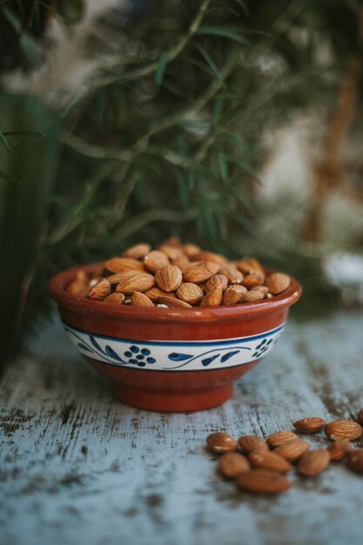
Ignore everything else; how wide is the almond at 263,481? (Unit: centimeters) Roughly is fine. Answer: 1 cm
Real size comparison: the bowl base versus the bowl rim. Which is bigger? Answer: the bowl rim
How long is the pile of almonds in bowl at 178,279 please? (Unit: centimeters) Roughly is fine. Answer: 12 cm
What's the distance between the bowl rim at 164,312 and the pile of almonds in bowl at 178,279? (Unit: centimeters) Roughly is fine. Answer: 4 cm
